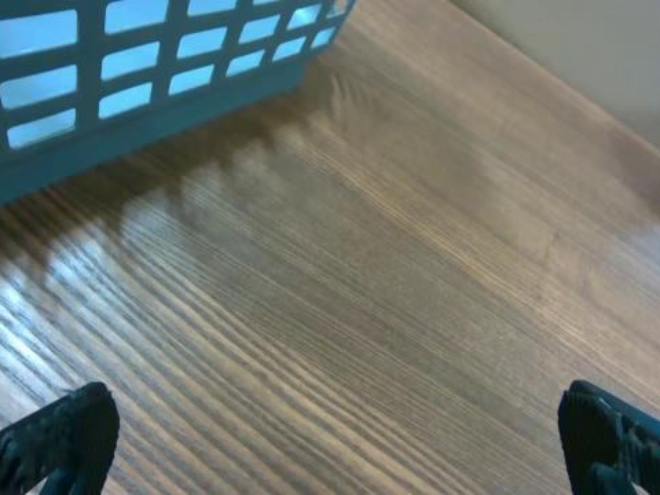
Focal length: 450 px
(1) Give the depth of the spot at pixel <343, 377> relative to the camera.
Solution: 225 mm
(2) Let me know the depth of the spot at pixel <356, 220>.
Solution: 286 mm
(3) I need to know which is nearer the camera, the spot at pixel <476, 228> or the spot at pixel <187, 380>.
Solution: the spot at pixel <187, 380>
(4) Please tell me the depth of the spot at pixel <114, 123> as seen from the camera.
Solution: 210 mm
(5) Please tell me the depth of the spot at pixel <649, 311> as seen from the camera.
Solution: 348 mm
(6) Report the depth value at the spot at pixel <11, 184>.
Solution: 203 mm
